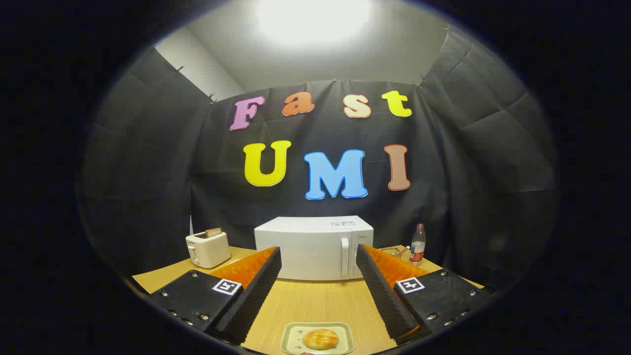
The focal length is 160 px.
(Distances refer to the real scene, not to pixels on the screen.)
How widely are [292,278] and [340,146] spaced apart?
791mm

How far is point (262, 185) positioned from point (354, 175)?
53.1 cm

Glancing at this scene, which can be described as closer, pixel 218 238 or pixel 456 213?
pixel 218 238

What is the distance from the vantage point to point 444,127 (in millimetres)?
750

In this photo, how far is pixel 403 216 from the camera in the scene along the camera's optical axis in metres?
0.807

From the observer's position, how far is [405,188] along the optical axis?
0.827 meters

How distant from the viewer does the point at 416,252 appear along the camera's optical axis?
19.96 inches

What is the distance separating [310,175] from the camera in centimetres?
89.2

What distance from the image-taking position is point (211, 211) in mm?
853

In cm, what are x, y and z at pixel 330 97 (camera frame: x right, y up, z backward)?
(7.3, 67.4, -94.7)

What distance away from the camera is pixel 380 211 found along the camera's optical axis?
831 mm

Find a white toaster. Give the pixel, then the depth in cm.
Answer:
(207, 248), 48.6 cm

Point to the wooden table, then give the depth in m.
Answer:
(316, 301), 0.367 m

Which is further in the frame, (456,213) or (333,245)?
(456,213)

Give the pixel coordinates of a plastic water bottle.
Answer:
[417,244]

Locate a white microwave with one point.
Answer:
[314, 248]

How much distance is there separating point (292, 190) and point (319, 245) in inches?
18.52

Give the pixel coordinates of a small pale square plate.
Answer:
[295,335]

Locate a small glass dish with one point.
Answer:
(392, 252)

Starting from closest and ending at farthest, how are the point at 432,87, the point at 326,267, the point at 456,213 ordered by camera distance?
the point at 326,267
the point at 456,213
the point at 432,87

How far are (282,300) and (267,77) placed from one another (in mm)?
2743

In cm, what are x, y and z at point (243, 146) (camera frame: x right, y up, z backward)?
(-49.4, 27.9, -94.4)

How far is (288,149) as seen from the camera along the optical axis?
0.925 m
